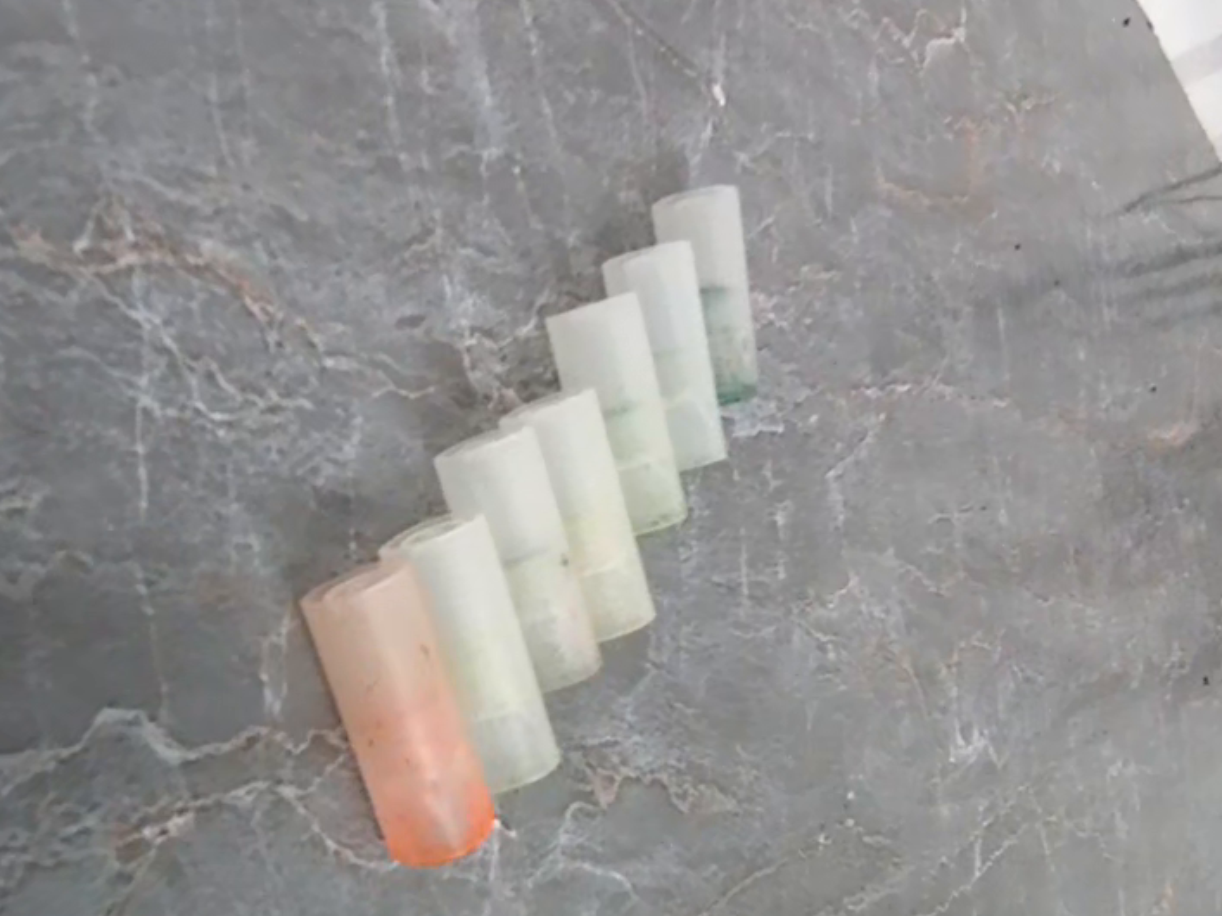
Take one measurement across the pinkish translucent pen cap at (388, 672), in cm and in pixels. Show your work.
Actual span ≈ 3.7 cm
Edge pixels: (352, 571), (455, 859)
Apparent span = √((455 - 352)² + (859 - 571)²) = 306 px
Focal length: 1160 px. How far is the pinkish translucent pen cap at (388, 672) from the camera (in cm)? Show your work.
Distance = focal length · actual span / apparent span = 1160 · 3.7 / 306 = 14.0 cm
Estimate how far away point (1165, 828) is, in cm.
45.0
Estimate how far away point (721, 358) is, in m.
0.208
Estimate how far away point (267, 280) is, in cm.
15.0
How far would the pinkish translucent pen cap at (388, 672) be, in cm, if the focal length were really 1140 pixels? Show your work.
Distance = focal length · actual span / apparent span = 1140 · 3.7 / 306 = 13.8 cm
